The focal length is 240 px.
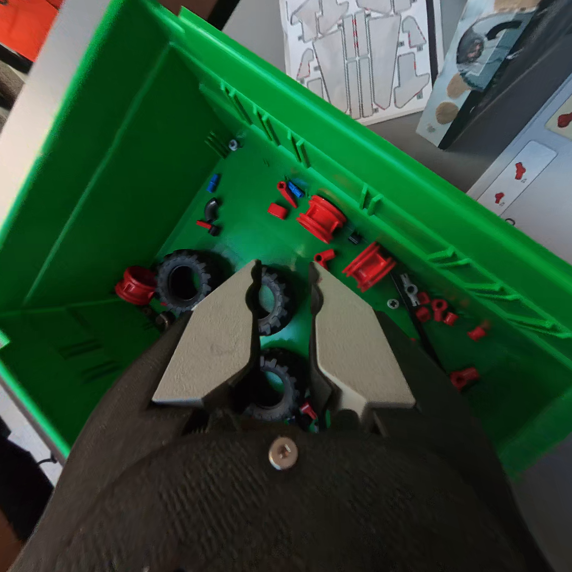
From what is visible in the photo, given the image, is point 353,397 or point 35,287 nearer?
point 353,397

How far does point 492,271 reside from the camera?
3.85 inches

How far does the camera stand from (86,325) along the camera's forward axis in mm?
189

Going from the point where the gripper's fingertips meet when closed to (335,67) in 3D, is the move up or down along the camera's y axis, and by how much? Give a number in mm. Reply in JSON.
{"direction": "up", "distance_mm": 152}

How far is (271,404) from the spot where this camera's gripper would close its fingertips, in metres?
0.123

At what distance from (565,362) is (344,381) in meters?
0.128

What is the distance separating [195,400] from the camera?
0.208 feet

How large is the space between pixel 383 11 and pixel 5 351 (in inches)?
13.33

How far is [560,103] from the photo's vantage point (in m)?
0.146

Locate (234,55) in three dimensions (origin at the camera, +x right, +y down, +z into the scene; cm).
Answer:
(-2.1, -9.3, 9.7)

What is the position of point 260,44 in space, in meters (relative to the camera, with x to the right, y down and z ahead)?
(-0.021, -0.198, 0.197)

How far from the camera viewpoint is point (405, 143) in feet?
0.573

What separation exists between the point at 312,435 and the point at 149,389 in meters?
0.046

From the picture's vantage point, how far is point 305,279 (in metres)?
0.195

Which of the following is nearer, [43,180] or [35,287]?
[43,180]

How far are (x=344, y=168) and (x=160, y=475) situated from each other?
0.406ft

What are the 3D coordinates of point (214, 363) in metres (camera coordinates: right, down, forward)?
(-0.022, 0.024, 0.073)

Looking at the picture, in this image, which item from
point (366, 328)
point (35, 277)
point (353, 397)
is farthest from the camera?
point (35, 277)

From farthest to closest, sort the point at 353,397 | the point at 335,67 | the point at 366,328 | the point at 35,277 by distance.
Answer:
the point at 335,67 > the point at 35,277 > the point at 366,328 > the point at 353,397

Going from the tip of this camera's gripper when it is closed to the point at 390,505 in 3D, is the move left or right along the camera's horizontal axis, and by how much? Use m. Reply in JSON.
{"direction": "right", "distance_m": 0.019}

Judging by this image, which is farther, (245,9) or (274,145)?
(245,9)

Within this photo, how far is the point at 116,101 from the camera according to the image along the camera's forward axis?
131mm

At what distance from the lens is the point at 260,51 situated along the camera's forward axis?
0.197m

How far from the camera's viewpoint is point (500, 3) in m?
0.087

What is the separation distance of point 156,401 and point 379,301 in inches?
6.29

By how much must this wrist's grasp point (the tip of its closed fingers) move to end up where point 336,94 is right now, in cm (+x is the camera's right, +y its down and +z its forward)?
(3.9, -13.2, 3.2)

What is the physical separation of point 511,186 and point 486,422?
0.149 metres
